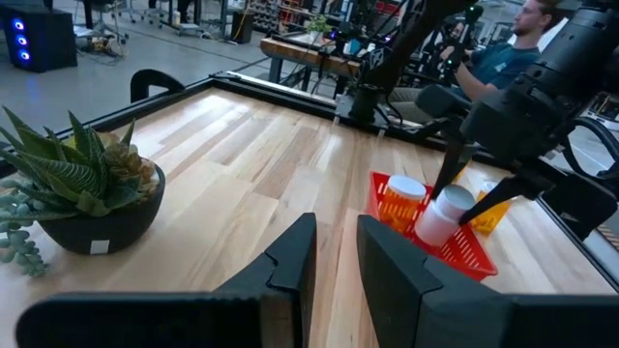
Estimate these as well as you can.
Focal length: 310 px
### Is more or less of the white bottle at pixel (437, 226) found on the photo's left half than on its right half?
less

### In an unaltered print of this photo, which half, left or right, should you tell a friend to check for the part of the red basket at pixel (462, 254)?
right

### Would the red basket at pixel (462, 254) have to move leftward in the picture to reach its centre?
yes

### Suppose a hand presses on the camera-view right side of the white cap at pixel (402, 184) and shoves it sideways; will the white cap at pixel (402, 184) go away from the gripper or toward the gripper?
toward the gripper

